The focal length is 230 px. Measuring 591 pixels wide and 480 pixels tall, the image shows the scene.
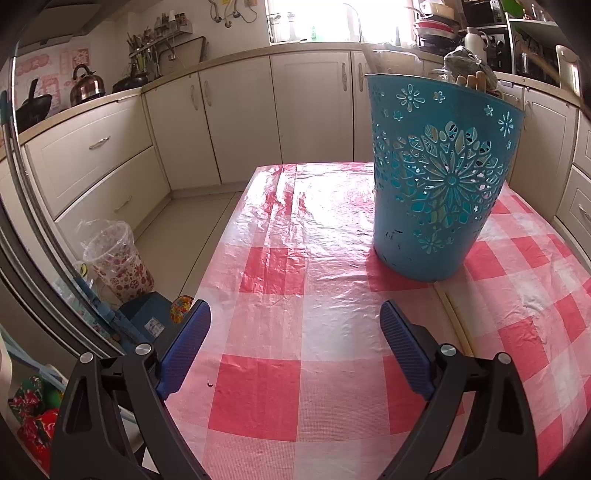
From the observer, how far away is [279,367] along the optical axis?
0.13 m

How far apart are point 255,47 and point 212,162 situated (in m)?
0.90

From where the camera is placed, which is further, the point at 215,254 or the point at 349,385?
the point at 215,254

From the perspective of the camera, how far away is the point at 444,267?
0.16 metres

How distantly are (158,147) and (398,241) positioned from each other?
4.608ft

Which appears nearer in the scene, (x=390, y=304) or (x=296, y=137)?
(x=390, y=304)

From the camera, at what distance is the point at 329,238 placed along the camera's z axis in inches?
9.11

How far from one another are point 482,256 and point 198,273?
0.87 metres

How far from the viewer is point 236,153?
44.50 inches

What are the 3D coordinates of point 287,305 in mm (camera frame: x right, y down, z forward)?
(-4, 51, 172)

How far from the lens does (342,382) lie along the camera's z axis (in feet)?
0.39

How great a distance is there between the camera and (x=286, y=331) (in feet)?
0.50

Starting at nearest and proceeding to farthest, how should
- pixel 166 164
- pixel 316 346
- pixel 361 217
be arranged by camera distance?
pixel 316 346 → pixel 361 217 → pixel 166 164

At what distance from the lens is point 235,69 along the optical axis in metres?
0.83

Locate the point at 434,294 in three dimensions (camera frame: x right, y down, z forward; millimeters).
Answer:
(120, 47, 163)

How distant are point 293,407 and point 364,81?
45.43 inches

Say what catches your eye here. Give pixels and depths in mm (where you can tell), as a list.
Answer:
- teal perforated plastic basket (439, 177): 116 mm
- red-and-white checked tablecloth (281, 325): 158 mm
- lined floral waste bin (116, 259): 575 mm
- kettle (85, 84)

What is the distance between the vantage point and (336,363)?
0.13 meters
